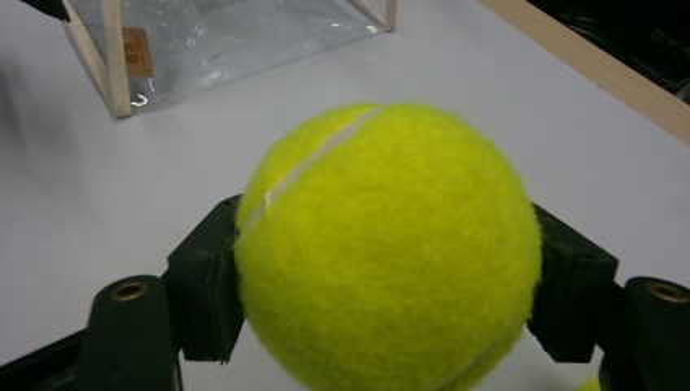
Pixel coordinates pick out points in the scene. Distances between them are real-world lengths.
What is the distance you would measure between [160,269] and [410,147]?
17.9cm

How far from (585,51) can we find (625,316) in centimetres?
42.4

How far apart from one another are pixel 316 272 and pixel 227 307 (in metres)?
0.024

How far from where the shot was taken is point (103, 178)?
222mm

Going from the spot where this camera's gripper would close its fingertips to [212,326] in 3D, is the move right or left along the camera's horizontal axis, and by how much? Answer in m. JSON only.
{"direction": "left", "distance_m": 0.035}

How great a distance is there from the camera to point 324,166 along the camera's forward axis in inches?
2.56

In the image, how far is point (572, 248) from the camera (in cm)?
7.2

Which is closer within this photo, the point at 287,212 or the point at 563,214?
the point at 287,212

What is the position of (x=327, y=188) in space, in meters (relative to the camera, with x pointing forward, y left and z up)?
(0.064, 0.003, 0.001)

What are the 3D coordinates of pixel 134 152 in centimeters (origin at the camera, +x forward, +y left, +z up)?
(23.5, 14.0, 2.8)

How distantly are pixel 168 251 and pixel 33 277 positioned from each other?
6.7 centimetres

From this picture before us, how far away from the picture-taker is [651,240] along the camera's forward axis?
0.230 m

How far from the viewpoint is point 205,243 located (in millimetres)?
72

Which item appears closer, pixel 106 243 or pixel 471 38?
pixel 106 243

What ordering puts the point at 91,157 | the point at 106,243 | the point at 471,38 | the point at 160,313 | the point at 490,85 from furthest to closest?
the point at 471,38
the point at 490,85
the point at 91,157
the point at 106,243
the point at 160,313

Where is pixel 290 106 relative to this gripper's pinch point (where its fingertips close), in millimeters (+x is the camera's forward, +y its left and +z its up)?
(158, 50, 74)

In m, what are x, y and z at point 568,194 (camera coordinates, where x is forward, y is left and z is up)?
(0.246, -0.157, 0.000)

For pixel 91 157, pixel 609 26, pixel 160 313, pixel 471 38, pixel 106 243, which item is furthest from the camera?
pixel 609 26

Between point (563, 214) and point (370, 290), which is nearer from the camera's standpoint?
point (370, 290)

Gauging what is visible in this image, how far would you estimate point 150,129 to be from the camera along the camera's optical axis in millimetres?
247

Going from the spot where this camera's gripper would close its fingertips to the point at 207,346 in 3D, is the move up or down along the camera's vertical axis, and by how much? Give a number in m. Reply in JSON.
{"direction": "down", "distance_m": 0.023}

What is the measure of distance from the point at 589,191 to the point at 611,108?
104 millimetres

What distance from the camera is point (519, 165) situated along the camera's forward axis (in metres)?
0.257

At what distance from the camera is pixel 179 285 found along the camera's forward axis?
0.067 meters

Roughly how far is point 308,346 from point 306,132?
0.041m

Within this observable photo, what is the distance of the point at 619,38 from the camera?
148.1 cm

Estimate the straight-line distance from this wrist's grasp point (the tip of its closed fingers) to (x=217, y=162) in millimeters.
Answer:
158
